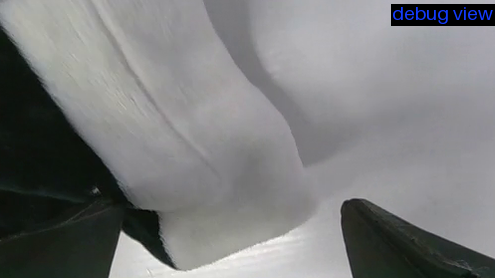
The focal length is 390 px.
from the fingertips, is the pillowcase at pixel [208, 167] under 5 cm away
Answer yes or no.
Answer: Yes
